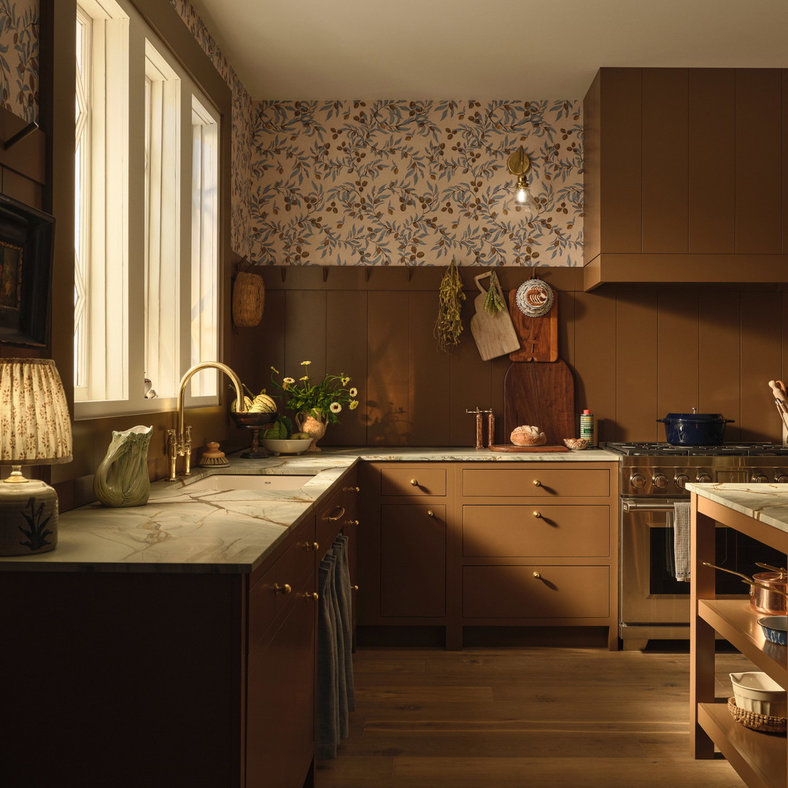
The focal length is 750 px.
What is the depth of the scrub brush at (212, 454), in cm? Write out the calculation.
Edge pixels: (198, 463), (229, 463)
True size across the line of sight ~ 11.9 cm
Apparent size = 229 - 198 = 31 px
Depth = focal length * true size / apparent size = 750 * 11.9 / 31 = 287.9 cm
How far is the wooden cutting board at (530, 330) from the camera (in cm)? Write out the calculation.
Edge pixels: (515, 289), (515, 361)
True size across the line of sight ~ 37.4 cm
Apparent size = 361 - 289 = 72 px
Depth = focal length * true size / apparent size = 750 * 37.4 / 72 = 389.6 cm
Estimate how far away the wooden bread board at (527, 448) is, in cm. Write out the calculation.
Edge pixels: (487, 448), (567, 448)
True size across the line of sight ~ 38.1 cm
Apparent size = 567 - 487 = 80 px
Depth = focal length * true size / apparent size = 750 * 38.1 / 80 = 357.2 cm
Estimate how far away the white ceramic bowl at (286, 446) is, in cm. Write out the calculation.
Edge pixels: (262, 442), (311, 441)
True size across the line of sight ~ 22.1 cm
Apparent size = sqrt((311 - 262)**2 + (442 - 441)**2) = 49 px
Depth = focal length * true size / apparent size = 750 * 22.1 / 49 = 338.3 cm
